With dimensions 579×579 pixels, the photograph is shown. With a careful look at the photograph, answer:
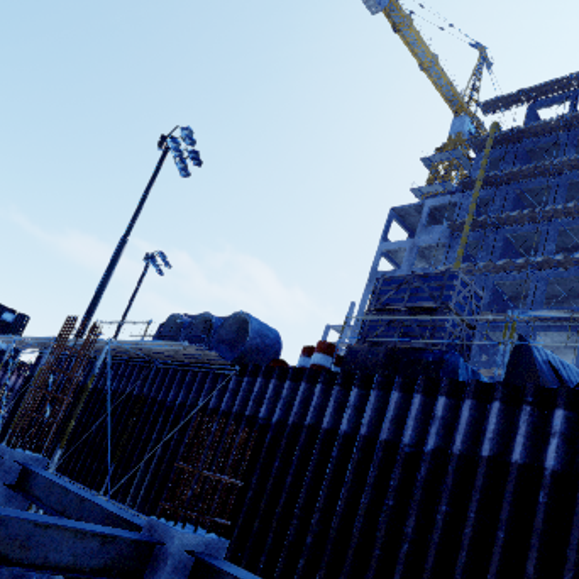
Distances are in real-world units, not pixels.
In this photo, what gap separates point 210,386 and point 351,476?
5.58 metres

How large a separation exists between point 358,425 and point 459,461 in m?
2.39

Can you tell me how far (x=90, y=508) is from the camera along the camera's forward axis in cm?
679

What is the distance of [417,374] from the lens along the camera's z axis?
35.3 feet

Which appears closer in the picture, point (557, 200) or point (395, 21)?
point (557, 200)

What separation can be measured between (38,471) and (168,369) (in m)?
7.82

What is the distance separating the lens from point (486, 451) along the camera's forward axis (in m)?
7.76

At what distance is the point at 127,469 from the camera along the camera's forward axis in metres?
15.0

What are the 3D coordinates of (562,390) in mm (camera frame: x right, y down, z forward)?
(4009, 1479, 7393)

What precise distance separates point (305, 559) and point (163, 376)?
8.02m

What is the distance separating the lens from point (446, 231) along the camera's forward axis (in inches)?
1739

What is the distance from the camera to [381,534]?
8.35 meters

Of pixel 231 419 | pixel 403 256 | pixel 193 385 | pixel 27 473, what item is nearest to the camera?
pixel 27 473

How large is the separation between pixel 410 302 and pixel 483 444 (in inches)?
171

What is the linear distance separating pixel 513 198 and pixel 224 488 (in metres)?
40.8

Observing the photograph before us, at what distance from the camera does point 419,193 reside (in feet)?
214

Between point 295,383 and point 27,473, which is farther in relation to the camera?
point 295,383

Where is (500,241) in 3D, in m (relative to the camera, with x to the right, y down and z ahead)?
(15.96, -3.52, 39.64)

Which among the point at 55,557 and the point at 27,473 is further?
the point at 27,473

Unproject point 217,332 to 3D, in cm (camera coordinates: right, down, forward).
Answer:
(-199, 132, 1593)

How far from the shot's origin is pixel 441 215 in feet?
160

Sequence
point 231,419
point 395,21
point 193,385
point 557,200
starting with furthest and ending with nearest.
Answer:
point 395,21 > point 557,200 > point 193,385 > point 231,419

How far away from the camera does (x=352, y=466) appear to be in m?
9.44
